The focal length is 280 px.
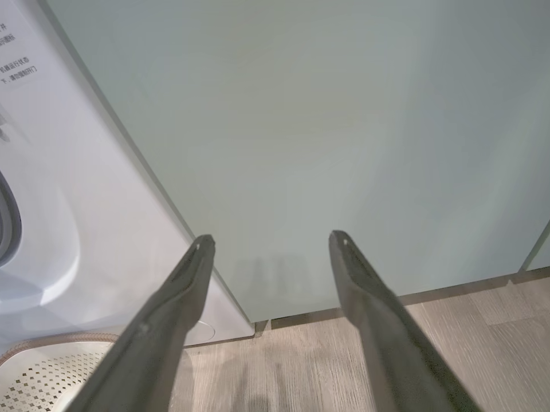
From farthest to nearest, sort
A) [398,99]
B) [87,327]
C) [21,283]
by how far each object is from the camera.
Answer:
[87,327] → [21,283] → [398,99]

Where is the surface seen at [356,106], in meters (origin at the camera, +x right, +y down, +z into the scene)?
(0.062, -0.077, 0.215)

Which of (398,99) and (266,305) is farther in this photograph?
(266,305)

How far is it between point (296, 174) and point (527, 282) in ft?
1.66

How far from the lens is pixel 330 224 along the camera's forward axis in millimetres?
302

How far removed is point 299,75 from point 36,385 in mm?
663

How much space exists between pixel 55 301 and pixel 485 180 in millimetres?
542

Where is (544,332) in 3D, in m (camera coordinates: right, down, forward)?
(0.419, 0.196, 0.420)

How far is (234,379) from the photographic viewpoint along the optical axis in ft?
1.53

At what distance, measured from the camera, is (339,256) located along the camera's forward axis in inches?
3.63

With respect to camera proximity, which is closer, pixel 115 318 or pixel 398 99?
pixel 398 99

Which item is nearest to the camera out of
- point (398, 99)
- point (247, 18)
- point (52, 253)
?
point (247, 18)

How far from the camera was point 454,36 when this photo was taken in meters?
0.19

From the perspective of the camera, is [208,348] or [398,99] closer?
[398,99]

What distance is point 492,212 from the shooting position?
314 mm

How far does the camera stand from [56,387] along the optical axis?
0.49 metres

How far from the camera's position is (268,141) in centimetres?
22.9

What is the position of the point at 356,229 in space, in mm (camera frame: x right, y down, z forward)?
(90, 27, 313)

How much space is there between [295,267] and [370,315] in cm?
28.1

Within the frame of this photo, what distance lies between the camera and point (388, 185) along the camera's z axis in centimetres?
27.2

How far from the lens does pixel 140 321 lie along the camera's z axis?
6.8 centimetres

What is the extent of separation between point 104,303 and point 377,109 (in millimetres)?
411

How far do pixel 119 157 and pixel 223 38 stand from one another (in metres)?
0.13
